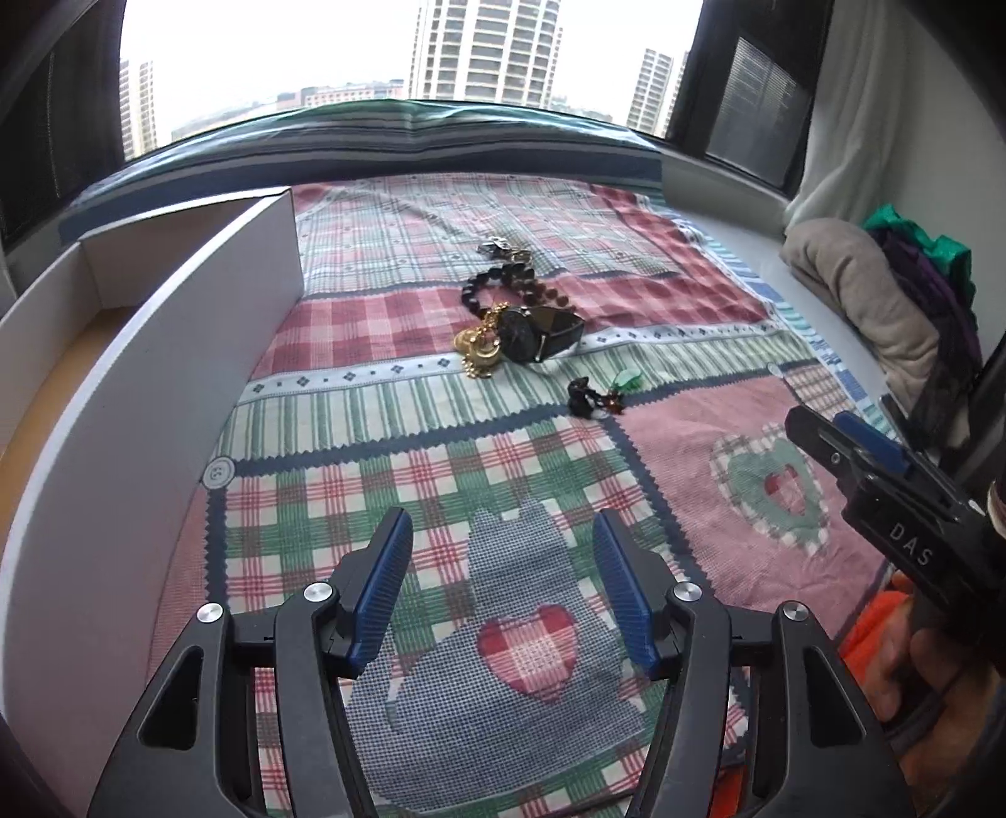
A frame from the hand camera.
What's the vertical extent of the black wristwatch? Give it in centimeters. Its top is 3 centimetres up.
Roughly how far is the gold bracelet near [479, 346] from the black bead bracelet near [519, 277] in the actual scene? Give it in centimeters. 10 centimetres
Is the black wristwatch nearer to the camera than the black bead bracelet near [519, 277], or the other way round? It looks like the black wristwatch is nearer.
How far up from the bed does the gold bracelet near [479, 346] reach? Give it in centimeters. It's 2 centimetres tall.
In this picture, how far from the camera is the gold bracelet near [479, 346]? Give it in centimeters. Its depth is about 27 centimetres.
